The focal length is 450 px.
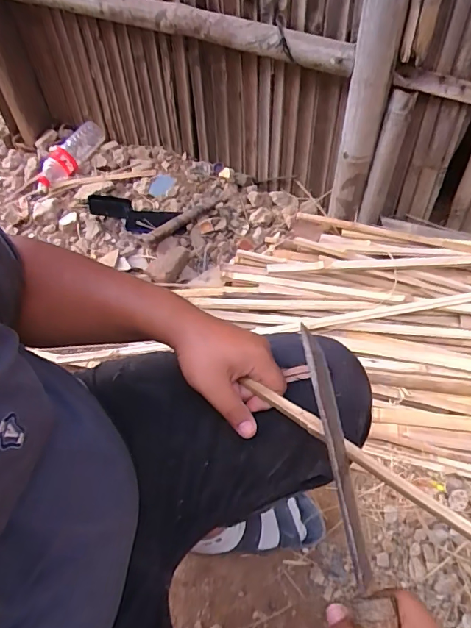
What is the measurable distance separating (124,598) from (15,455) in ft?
0.60

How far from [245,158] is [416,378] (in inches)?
27.73

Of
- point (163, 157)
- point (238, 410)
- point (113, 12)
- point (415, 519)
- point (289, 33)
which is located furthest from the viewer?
point (163, 157)

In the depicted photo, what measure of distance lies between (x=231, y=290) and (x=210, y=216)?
9.89 inches

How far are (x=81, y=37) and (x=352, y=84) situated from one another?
0.72 metres

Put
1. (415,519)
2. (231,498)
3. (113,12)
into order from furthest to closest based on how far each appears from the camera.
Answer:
(113,12)
(415,519)
(231,498)

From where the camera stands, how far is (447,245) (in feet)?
3.30

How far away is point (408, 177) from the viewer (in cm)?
98.9

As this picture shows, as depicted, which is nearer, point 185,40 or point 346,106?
point 346,106

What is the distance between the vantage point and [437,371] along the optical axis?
863 millimetres

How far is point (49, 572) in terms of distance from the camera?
31.1 centimetres

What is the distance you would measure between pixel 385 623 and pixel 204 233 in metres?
0.94

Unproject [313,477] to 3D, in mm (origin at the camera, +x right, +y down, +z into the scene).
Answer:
(85, 179, 491)

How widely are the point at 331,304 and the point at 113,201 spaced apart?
0.61 meters

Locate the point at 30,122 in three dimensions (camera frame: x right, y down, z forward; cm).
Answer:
(-64.4, -60.3, 141.4)

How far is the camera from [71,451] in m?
0.37

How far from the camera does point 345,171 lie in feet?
3.31

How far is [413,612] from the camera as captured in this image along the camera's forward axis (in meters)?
0.31

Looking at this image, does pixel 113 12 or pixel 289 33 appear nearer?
pixel 289 33

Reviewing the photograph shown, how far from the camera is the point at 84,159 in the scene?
1.32 meters

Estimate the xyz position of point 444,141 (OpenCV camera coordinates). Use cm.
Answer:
(42.7, -35.3, 92.0)

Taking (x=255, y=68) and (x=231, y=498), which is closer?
(x=231, y=498)

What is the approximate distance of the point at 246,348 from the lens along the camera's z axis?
44.2 centimetres
